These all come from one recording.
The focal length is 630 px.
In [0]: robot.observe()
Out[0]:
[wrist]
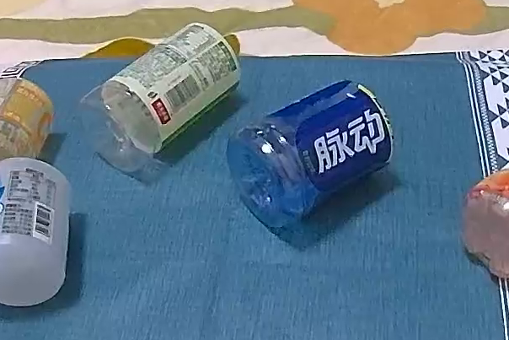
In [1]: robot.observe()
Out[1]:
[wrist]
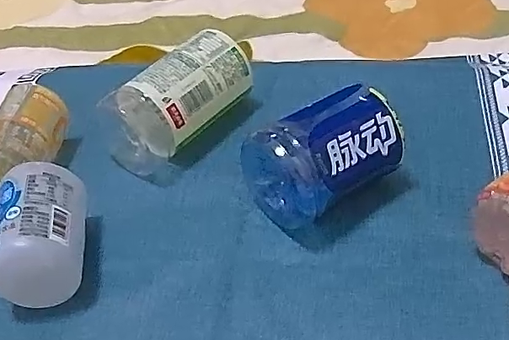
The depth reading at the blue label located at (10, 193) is 14 in.
